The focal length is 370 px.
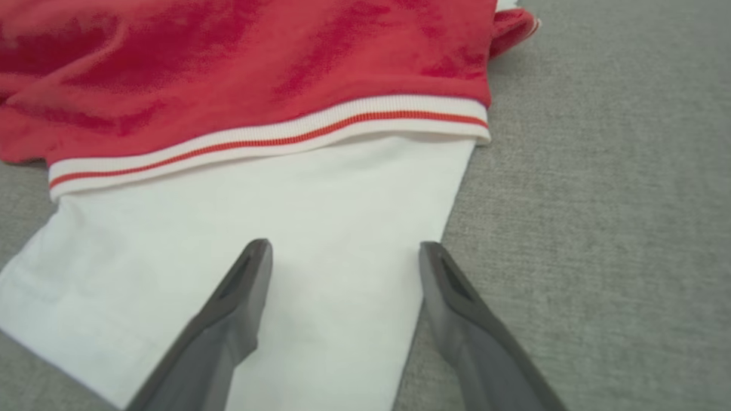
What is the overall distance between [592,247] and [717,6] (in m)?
0.203

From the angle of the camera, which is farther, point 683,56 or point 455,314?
point 683,56

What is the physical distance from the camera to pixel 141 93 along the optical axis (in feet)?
0.493

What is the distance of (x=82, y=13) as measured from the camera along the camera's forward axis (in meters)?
0.141

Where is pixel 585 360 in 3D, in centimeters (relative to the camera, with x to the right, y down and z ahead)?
(5.3, 3.7, 9.2)

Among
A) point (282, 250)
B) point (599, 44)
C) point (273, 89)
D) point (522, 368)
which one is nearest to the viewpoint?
point (522, 368)

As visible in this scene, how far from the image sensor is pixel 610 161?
0.133 meters

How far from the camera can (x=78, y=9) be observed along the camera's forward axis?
141mm

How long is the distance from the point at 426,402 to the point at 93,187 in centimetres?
13.5

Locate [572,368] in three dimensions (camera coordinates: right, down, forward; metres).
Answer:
(0.049, 0.039, 0.091)

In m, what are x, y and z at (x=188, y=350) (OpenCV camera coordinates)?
(-0.034, 0.028, 0.067)

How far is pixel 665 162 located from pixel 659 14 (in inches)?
5.06

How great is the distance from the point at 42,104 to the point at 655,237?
23.9 cm

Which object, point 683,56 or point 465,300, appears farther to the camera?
point 683,56

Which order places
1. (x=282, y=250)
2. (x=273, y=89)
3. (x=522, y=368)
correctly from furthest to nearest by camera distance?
(x=273, y=89), (x=282, y=250), (x=522, y=368)

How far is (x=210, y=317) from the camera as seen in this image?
0.247 feet

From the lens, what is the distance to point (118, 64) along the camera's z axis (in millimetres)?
144

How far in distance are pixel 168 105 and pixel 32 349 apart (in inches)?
3.98

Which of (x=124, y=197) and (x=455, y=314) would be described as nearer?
(x=455, y=314)

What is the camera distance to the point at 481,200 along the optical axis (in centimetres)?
12.5

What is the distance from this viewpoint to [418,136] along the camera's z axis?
0.139m

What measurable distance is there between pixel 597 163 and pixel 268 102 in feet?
0.396

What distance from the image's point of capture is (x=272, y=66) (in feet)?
0.486
